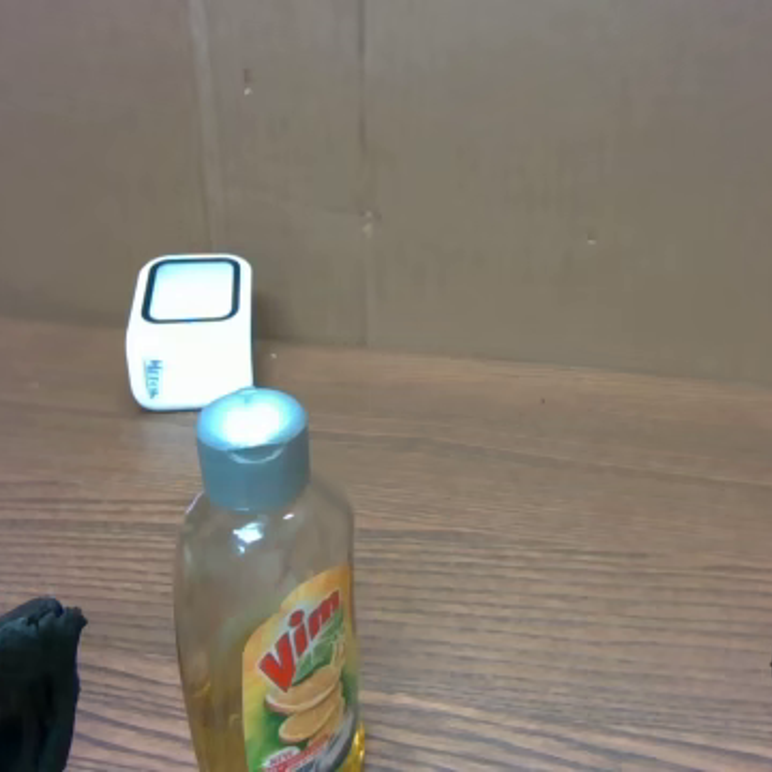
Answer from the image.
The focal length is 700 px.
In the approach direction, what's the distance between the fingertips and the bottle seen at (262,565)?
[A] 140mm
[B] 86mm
B
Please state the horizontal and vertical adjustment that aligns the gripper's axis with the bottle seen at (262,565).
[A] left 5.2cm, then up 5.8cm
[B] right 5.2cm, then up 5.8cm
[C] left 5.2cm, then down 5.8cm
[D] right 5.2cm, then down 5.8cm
C
